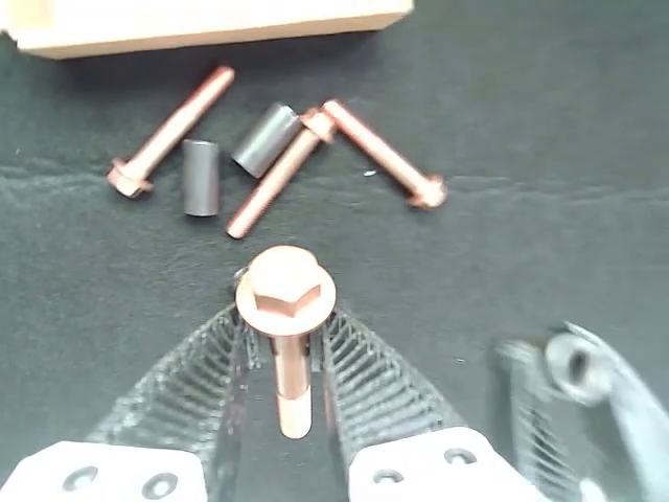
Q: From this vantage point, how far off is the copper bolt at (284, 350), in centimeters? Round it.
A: 12 centimetres
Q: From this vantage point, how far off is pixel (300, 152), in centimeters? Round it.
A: 21 centimetres
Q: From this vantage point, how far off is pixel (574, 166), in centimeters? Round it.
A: 25 centimetres
